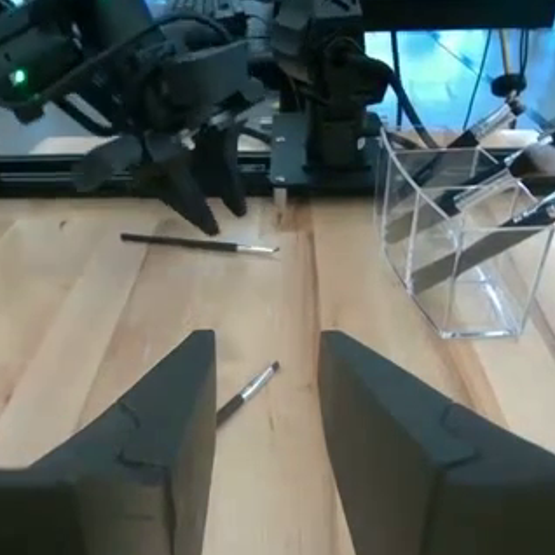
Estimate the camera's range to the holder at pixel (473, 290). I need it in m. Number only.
0.40
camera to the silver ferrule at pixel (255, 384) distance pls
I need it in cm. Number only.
33
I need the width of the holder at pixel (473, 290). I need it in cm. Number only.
13
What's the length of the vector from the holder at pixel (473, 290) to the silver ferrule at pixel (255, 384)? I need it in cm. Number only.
18
